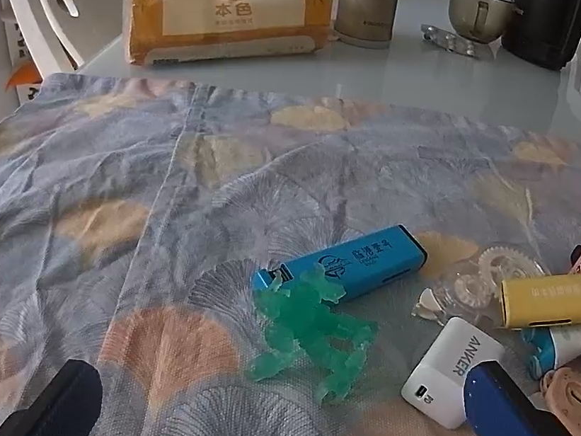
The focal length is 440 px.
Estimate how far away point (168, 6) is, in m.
0.334
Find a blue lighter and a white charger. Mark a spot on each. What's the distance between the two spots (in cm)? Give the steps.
Blue lighter: at (376, 259), depth ≈ 19.0 cm
White charger: at (434, 386), depth ≈ 13.7 cm
Offset in the image plane ≈ 4.3 cm
Depth offset = 19.0 − 13.7 = 5.3 cm
Total distance = √(offset in the image plane² + depth offset²) = √(4.3² + 5.3²) = 6.8 cm
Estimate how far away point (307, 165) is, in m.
0.256
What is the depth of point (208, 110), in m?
0.298
